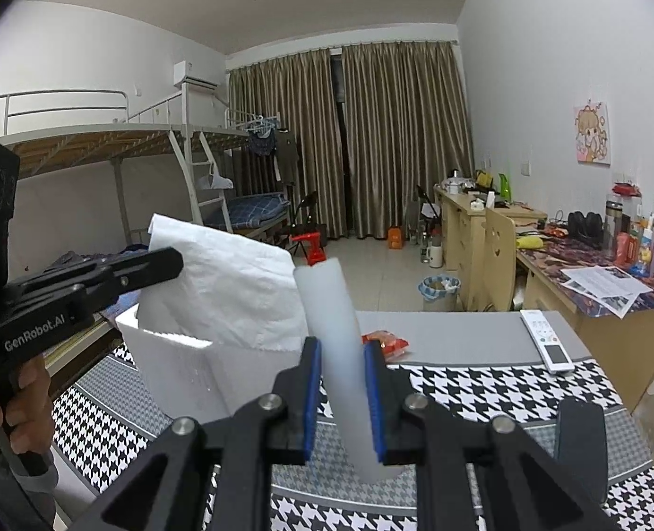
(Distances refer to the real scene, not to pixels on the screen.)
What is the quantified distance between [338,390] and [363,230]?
3.879 meters

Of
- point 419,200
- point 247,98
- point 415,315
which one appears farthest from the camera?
point 247,98

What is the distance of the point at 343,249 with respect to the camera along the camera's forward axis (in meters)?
3.565

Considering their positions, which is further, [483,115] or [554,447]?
[483,115]

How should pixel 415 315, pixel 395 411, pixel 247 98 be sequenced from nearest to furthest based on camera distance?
pixel 395 411, pixel 415 315, pixel 247 98

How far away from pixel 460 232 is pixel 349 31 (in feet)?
10.568

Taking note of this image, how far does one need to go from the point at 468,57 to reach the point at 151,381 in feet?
13.110

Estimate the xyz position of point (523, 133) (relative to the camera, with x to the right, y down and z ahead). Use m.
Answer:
(1.474, -1.017, 1.658)

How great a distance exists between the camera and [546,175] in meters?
1.420

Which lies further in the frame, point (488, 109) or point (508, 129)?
point (488, 109)

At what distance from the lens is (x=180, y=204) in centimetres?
306.6

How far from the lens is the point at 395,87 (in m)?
3.154

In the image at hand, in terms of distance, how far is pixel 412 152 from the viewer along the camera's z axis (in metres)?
3.426

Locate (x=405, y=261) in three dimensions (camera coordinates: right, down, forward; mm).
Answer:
(817, -44, 2965)

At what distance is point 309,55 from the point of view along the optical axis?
3229mm

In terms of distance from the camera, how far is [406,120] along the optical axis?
3292 millimetres

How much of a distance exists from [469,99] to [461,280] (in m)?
2.565

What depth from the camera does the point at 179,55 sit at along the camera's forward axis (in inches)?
101.93

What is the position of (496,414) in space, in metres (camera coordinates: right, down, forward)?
(0.213, 0.188, 0.285)

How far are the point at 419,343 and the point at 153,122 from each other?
10.696 feet

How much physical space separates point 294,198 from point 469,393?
3879mm

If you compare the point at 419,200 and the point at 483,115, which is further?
the point at 419,200

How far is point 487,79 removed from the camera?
2.159m
